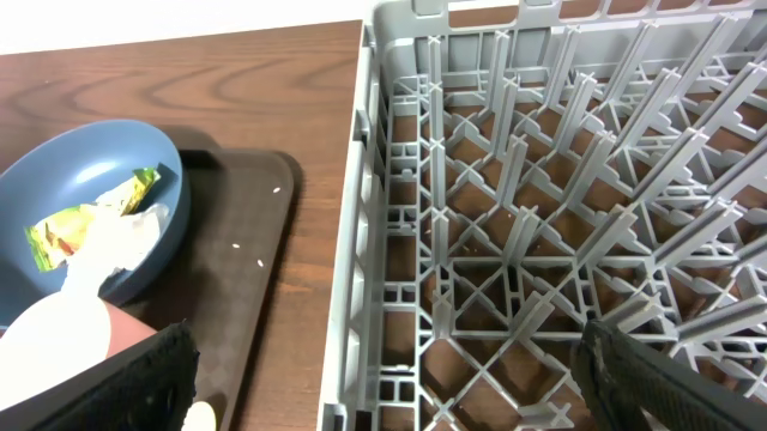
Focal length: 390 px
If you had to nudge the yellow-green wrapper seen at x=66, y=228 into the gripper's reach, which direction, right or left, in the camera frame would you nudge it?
right
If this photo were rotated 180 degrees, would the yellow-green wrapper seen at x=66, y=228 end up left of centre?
no
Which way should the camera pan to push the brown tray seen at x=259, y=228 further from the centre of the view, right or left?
right
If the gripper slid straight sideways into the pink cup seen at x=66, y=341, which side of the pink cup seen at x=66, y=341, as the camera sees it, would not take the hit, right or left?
left
